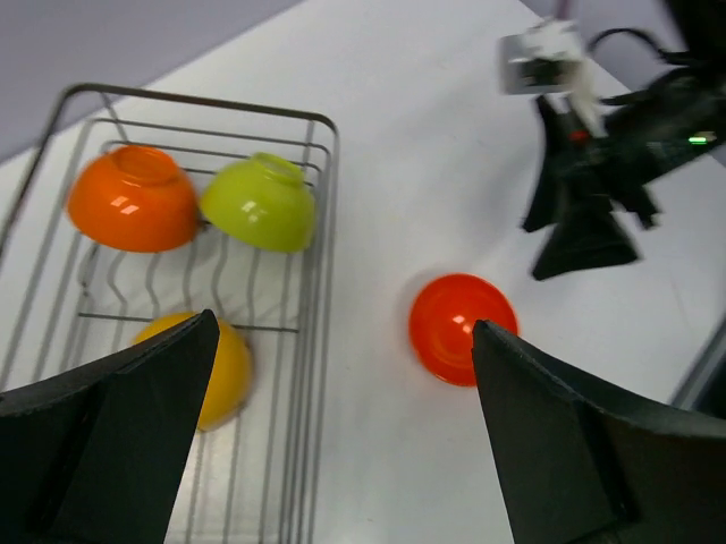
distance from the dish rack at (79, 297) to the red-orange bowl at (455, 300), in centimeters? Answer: 37.9
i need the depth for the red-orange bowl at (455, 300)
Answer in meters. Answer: 0.465
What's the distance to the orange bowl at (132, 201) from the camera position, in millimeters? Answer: 366
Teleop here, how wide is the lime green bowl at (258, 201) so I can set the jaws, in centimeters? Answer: 9.9
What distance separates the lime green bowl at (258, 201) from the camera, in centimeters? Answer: 38.1
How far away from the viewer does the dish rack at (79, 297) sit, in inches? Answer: 17.2
